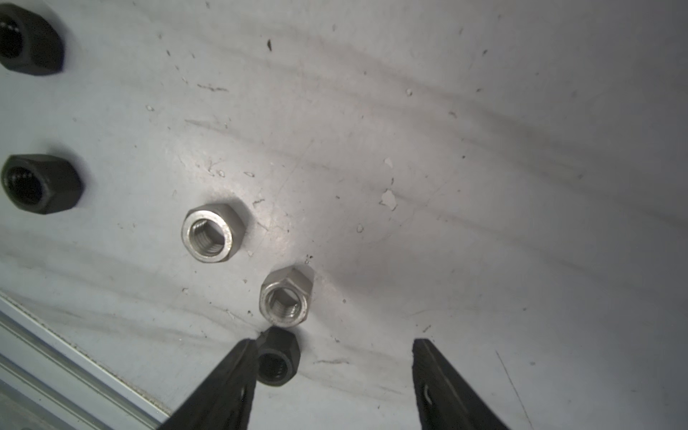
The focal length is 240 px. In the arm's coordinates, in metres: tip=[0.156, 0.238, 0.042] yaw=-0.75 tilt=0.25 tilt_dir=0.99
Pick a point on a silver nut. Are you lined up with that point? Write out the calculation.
Silver nut: pixel (285, 296)
Going straight down, the gripper lands at: (338, 309)
Error right in the image: about -0.026 m
Error up in the image: about 0.007 m
Image right, in the arm's axes = (cos(yaw), sin(yaw)) = (cos(-0.75), sin(-0.75)) = (0.732, -0.682)
Image up, in the arm's axes = (-sin(yaw), cos(yaw)) = (0.682, 0.732)
Move = error right * image right + error up * image up = -0.026 * (0.732, -0.682) + 0.007 * (0.682, 0.732) = (-0.014, 0.023) m
New position = tip + move = (0.156, 0.238) + (-0.014, 0.023) = (0.142, 0.261) m
Distance to move = sqrt((-0.014)^2 + 0.023^2) = 0.027 m
Lined up (within 0.02 m)? 0.027 >= 0.02, so no
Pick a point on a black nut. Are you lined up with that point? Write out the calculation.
Black nut: pixel (277, 360)
Going straight down, the gripper lands at: (338, 309)
Error right in the image: about -0.031 m
Error up in the image: about -0.024 m
Image right, in the arm's axes = (cos(yaw), sin(yaw)) = (cos(-0.75), sin(-0.75)) = (0.732, -0.682)
Image up, in the arm's axes = (-sin(yaw), cos(yaw)) = (0.682, 0.732)
Move = error right * image right + error up * image up = -0.031 * (0.732, -0.682) + (-0.024) * (0.682, 0.732) = (-0.039, 0.004) m
New position = tip + move = (0.156, 0.238) + (-0.039, 0.004) = (0.117, 0.242) m
Distance to move = sqrt((-0.039)^2 + 0.004^2) = 0.039 m
Lined up (within 0.02 m)? 0.039 >= 0.02, so no
